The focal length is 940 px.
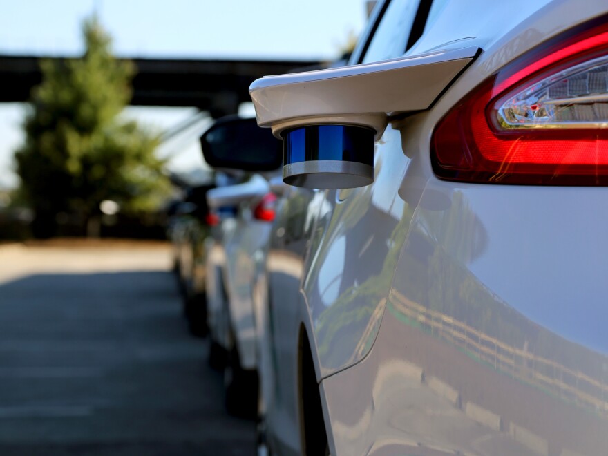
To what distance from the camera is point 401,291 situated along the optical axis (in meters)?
1.45

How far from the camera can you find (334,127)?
155cm

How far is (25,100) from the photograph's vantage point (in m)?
36.8

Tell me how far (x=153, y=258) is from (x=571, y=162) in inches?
1021

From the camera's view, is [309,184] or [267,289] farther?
[267,289]

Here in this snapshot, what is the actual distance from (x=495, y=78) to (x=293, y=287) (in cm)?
128

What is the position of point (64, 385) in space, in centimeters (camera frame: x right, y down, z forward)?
(-172, 113, 677)

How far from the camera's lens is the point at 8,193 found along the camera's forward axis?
1795 inches

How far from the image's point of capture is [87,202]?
3556 cm

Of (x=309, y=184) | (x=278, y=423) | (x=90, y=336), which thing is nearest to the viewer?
(x=309, y=184)

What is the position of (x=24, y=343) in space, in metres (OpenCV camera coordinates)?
(-2.67, 1.10, 9.01)

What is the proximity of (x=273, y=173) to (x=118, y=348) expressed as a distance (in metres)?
5.06

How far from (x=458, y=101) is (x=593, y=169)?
265 mm

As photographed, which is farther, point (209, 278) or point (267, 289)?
point (209, 278)

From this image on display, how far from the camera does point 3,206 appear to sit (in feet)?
141

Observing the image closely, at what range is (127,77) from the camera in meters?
35.1

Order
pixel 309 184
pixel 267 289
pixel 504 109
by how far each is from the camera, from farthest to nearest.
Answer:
pixel 267 289 → pixel 309 184 → pixel 504 109

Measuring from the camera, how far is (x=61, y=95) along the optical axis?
34000 mm

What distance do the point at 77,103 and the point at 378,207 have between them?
3437 cm

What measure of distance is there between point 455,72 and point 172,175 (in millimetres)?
31857

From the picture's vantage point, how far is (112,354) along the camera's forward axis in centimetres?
827

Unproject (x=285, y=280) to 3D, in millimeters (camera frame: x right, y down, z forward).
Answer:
(-53, 152, 2750)

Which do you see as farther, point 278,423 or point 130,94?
point 130,94
